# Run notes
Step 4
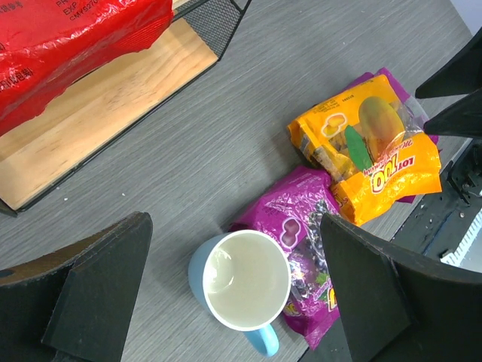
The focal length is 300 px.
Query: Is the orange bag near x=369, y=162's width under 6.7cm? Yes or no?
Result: no
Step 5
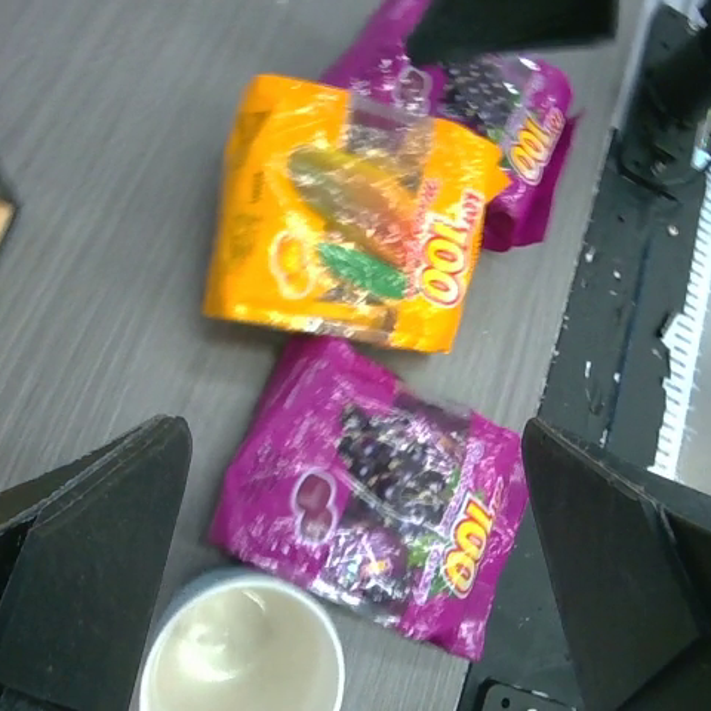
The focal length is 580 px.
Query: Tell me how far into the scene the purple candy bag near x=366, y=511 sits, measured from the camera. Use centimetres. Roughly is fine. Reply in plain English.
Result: About 30cm.
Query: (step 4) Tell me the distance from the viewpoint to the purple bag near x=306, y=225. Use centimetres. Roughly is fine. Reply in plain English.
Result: 33cm, roughly.
